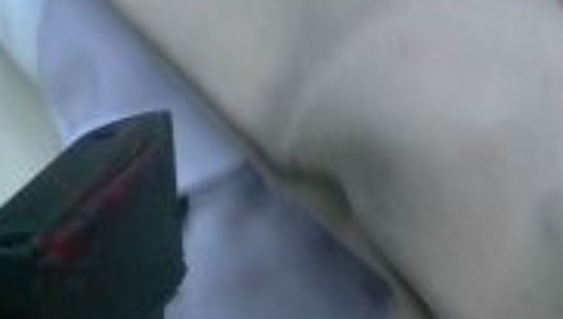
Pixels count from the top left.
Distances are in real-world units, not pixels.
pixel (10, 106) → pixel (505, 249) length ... 19.1cm
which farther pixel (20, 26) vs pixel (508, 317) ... pixel (20, 26)
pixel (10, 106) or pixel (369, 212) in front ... pixel (369, 212)
